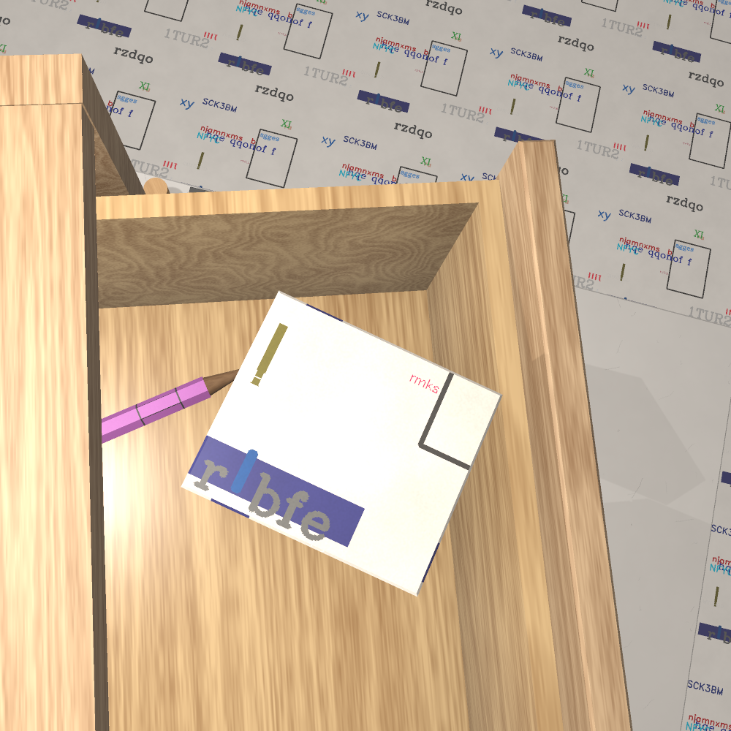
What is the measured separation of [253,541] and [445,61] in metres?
1.76

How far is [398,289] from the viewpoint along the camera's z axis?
381mm

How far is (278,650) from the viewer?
1.154 ft

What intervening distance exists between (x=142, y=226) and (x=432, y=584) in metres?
0.20

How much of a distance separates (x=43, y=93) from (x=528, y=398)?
17.1 centimetres

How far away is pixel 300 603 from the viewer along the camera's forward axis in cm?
35.6

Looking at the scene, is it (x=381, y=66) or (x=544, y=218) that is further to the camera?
(x=381, y=66)

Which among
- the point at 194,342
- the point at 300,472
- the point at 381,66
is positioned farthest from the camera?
the point at 381,66

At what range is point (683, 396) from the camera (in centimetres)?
90.5

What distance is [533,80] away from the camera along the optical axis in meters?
1.93

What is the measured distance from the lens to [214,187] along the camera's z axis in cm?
180.7

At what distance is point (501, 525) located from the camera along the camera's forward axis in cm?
27.7

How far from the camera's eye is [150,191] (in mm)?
866

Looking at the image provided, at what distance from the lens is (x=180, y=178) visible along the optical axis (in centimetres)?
180.4

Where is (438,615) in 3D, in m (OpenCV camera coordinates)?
(0.032, 0.112, 0.360)

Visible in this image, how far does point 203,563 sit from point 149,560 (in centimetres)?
2.3

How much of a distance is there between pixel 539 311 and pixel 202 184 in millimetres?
1660

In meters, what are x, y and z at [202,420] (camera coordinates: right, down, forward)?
(-0.074, 0.025, 0.367)

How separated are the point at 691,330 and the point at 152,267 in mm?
754

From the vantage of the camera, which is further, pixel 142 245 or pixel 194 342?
pixel 194 342

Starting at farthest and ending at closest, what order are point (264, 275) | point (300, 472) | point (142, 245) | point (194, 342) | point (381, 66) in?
point (381, 66) → point (194, 342) → point (264, 275) → point (142, 245) → point (300, 472)

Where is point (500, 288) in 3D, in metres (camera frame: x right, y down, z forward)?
(0.046, -0.026, 0.273)

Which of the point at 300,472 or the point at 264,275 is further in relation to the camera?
the point at 264,275
